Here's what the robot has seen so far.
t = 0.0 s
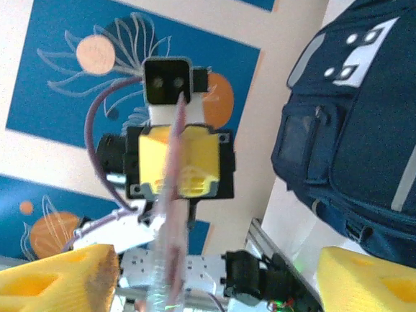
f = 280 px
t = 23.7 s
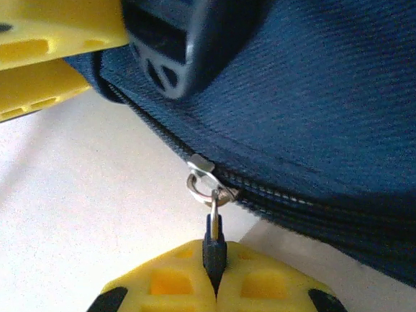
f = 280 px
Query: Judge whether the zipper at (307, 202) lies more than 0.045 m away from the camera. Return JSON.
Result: {"answer": true}
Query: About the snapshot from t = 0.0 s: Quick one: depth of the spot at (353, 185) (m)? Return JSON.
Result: {"answer_m": 0.313}
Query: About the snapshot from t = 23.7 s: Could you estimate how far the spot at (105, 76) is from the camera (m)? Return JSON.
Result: {"answer_m": 0.099}
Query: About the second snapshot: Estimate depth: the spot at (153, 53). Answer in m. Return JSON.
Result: {"answer_m": 0.067}
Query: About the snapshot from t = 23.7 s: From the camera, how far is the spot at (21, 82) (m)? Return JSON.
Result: {"answer_m": 0.096}
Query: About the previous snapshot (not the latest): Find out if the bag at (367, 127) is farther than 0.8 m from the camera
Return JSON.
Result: {"answer": false}
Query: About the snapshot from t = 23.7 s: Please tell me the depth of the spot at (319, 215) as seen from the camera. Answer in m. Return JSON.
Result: {"answer_m": 0.074}
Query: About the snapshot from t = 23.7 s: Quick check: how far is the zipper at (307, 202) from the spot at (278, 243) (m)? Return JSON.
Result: {"answer_m": 0.024}
